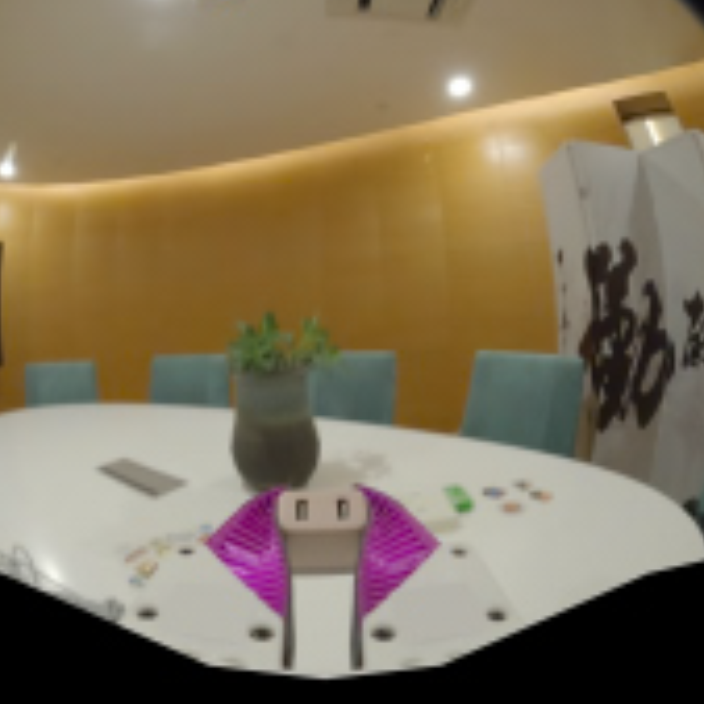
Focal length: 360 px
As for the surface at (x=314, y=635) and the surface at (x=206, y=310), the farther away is the surface at (x=206, y=310).
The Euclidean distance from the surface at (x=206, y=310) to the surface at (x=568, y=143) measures 10 feet.
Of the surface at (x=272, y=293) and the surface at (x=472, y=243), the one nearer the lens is the surface at (x=472, y=243).
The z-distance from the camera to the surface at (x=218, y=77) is 5 feet.
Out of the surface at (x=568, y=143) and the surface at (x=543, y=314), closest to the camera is the surface at (x=568, y=143).
